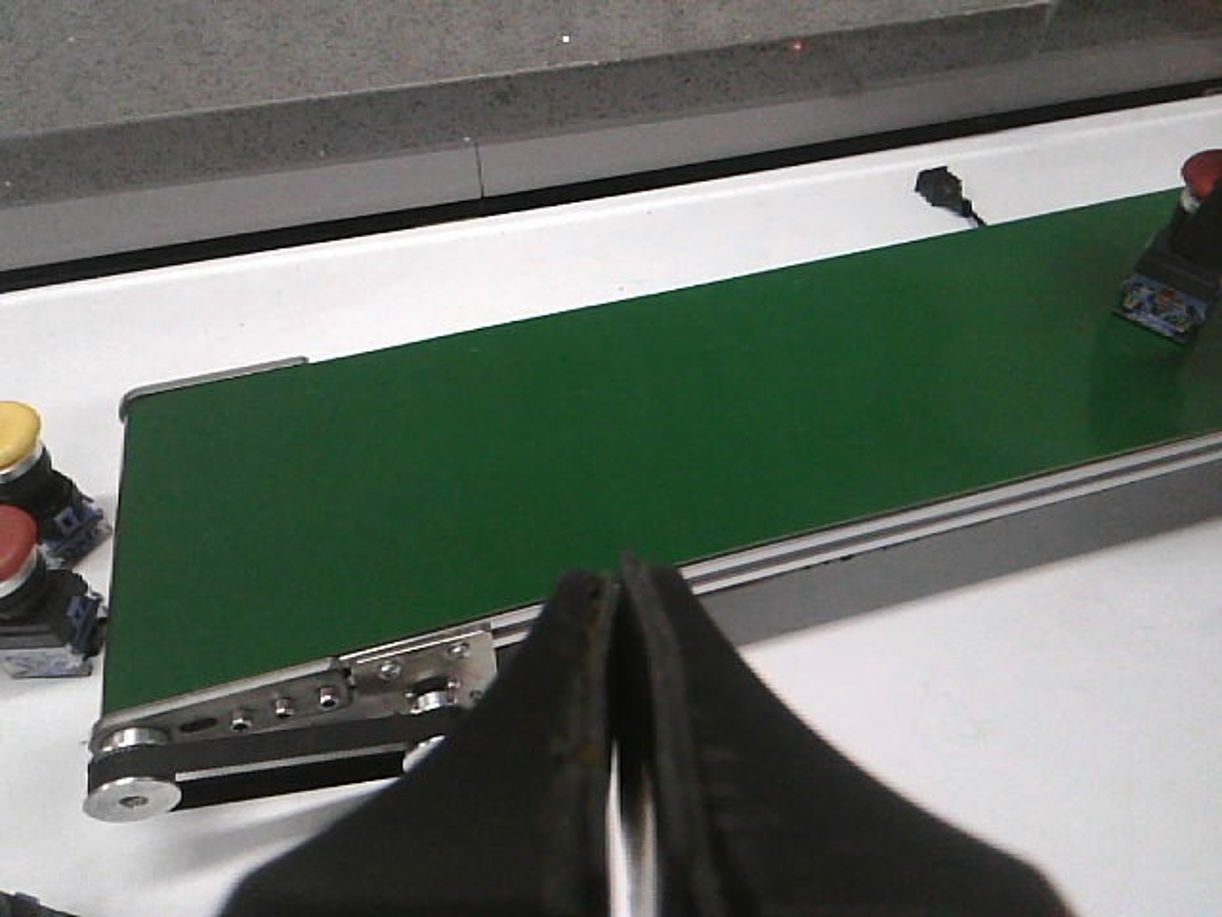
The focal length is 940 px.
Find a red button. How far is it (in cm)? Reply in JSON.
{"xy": [20, 533], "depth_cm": 35.4}
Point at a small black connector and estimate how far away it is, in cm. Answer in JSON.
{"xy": [940, 186], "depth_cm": 62.1}
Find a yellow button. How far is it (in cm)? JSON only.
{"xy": [20, 419], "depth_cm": 39.5}
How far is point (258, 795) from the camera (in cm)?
32.8
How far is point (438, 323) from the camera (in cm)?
54.3
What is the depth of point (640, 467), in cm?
38.2
